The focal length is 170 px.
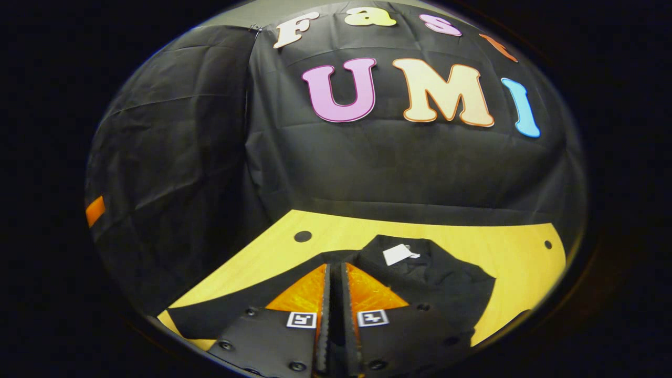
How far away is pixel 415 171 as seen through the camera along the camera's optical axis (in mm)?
579

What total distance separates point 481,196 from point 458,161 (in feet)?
0.640

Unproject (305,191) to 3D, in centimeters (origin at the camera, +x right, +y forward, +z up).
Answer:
(-12.8, 82.0, 7.8)

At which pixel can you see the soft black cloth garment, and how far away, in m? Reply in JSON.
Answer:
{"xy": [420, 278], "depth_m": 0.293}

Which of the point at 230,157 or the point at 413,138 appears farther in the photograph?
the point at 230,157

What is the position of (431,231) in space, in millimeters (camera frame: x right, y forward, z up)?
(285, 435, -85)

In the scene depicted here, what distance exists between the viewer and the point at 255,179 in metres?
0.804

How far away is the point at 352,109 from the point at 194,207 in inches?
30.29

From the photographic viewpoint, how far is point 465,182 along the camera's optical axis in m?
0.510

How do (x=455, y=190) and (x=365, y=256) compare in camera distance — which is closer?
(x=365, y=256)

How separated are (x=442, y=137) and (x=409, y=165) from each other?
0.178 meters

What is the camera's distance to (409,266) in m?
0.336

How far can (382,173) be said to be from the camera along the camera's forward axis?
0.637 m

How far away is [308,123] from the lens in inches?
25.02

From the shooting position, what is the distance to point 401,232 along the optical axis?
1.509 feet

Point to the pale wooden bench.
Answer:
(515, 252)

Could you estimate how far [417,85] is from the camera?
1.330ft

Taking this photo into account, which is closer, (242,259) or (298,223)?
(242,259)

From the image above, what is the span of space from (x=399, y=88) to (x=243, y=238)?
1.037 metres
